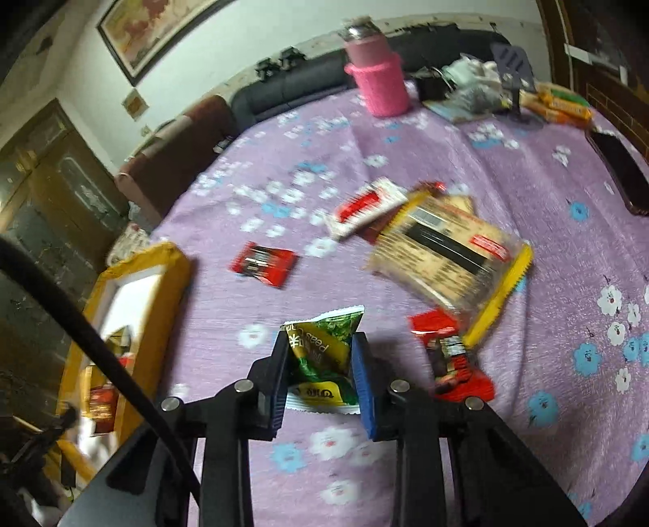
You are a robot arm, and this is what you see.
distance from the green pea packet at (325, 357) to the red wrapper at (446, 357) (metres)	0.066
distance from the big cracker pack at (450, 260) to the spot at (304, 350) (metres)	0.098
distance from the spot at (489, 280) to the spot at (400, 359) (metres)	0.070
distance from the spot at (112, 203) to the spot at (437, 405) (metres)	3.477
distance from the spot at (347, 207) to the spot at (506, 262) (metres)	0.140
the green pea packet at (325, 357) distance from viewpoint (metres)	0.106
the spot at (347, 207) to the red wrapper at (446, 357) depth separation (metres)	0.100
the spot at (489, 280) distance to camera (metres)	0.118
